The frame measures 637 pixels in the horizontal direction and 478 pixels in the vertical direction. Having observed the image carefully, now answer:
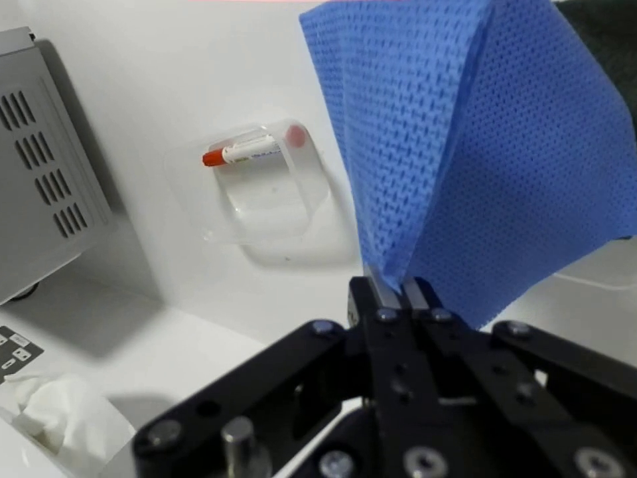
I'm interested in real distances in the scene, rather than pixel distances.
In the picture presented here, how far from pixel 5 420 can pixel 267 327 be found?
311 mm

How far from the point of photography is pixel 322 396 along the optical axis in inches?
4.77

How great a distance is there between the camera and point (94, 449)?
49.9 centimetres

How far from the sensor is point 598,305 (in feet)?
1.25

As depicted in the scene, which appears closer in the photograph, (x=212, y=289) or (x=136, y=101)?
(x=136, y=101)

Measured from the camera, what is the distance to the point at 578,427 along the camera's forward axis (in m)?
0.08

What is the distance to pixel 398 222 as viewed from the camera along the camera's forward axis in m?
0.16

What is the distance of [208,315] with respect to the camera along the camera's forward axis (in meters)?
0.73

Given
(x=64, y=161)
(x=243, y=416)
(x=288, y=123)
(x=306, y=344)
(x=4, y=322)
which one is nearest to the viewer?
(x=243, y=416)

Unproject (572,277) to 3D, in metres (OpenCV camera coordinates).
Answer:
(0.195, 0.029, 0.377)

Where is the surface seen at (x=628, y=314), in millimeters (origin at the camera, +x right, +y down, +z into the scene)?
(233, 57, 372)

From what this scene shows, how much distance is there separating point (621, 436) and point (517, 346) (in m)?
0.03

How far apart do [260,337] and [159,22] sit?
0.42 meters

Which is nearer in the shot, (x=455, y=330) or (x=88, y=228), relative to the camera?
(x=455, y=330)

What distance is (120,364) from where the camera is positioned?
70.9 centimetres

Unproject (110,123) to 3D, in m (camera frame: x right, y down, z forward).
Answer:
(-0.263, -0.145, 0.605)

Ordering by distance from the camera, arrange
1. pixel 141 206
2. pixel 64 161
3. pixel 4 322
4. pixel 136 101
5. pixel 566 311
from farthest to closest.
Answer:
pixel 4 322 → pixel 141 206 → pixel 64 161 → pixel 136 101 → pixel 566 311

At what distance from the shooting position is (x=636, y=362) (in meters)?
0.39

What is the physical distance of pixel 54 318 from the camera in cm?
82.2

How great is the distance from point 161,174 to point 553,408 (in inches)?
22.69

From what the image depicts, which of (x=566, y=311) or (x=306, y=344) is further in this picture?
(x=566, y=311)

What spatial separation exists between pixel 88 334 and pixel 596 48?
0.77 meters

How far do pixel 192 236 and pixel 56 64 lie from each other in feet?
0.89
